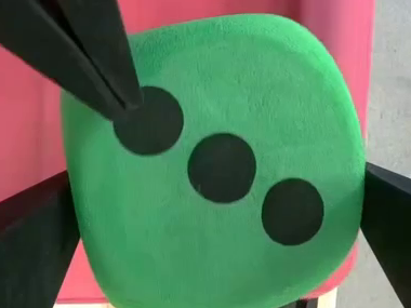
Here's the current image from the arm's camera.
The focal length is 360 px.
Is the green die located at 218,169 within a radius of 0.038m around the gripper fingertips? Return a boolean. True
